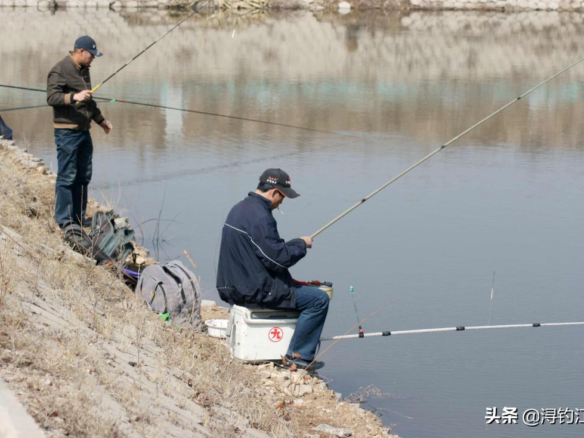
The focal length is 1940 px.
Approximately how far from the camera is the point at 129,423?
25.0ft

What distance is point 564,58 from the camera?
4668 cm

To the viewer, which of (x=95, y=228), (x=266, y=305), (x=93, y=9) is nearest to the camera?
(x=266, y=305)

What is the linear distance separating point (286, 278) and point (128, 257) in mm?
3463

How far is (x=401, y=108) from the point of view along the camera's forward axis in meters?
33.5

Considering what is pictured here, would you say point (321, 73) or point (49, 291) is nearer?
point (49, 291)

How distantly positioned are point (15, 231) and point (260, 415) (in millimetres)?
3527

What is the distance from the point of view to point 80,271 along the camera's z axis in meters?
12.2

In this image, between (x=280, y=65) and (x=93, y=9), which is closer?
(x=280, y=65)

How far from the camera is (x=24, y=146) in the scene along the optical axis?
2494 cm

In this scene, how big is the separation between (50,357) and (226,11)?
220 feet

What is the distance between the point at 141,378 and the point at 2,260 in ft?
4.49

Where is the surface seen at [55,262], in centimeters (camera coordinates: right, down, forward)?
(-144, 27, 1182)

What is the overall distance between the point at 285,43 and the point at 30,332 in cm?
4530

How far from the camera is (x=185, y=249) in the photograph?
17.9 meters

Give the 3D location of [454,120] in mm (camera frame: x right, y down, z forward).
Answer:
(2623, -1581, 31228)

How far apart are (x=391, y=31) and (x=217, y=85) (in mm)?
23877

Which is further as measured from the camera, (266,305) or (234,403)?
(266,305)

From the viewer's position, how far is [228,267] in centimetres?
1140

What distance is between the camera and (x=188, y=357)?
10.4 metres

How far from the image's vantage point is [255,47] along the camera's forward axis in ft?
168

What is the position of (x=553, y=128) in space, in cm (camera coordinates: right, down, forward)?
(414, -143, 3064)

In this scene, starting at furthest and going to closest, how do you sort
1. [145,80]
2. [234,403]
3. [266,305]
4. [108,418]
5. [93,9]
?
[93,9]
[145,80]
[266,305]
[234,403]
[108,418]
